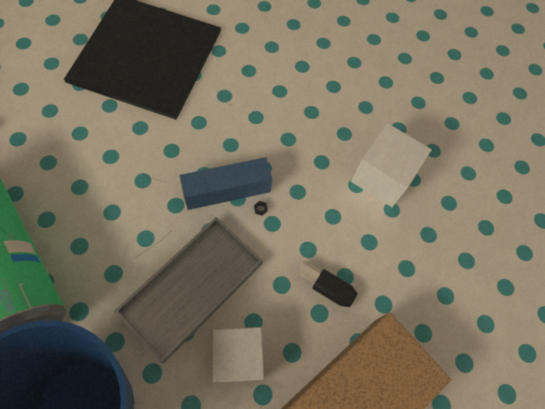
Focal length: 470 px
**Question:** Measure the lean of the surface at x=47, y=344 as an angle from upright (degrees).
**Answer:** 10

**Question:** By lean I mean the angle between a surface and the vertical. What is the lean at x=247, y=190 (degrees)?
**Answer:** 0

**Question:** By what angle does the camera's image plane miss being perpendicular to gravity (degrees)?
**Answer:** 22

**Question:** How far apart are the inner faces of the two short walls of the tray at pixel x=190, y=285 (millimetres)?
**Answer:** 92

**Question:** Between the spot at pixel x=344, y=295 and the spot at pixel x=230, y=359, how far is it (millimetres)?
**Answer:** 92

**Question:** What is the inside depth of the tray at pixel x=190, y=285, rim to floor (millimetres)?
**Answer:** 8

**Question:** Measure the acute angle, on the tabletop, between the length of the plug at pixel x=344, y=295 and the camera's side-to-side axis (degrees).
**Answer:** 31

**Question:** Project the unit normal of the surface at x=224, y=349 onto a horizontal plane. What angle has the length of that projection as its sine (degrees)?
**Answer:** 0

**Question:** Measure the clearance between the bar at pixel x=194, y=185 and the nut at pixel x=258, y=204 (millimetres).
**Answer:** 7

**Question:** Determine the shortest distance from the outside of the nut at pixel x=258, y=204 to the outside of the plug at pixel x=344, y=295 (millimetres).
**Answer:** 48

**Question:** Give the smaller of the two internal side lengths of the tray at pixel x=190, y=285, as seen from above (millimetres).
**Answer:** 44

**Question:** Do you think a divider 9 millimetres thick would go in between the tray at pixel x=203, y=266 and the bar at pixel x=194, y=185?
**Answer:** Yep

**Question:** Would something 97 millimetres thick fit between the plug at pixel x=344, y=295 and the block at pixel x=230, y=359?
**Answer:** Nope

